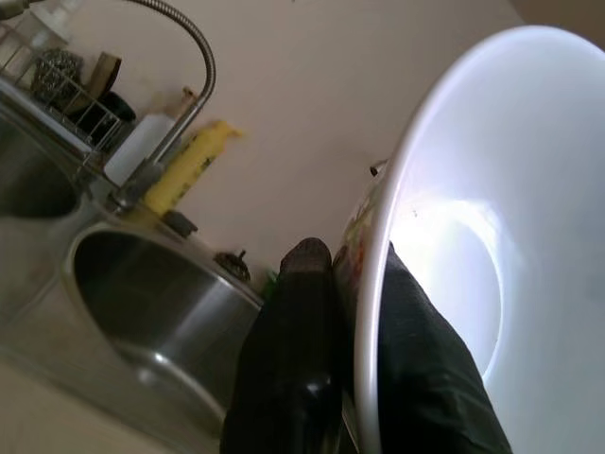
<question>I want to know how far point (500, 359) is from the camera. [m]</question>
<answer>Estimated at 0.147 m.</answer>
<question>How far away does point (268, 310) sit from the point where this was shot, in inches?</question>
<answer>Looks like 2.6 in.</answer>
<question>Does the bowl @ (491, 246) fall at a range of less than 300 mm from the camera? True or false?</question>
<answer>true</answer>
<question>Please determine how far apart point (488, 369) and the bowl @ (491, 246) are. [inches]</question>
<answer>Straight line: 1.9 in.</answer>
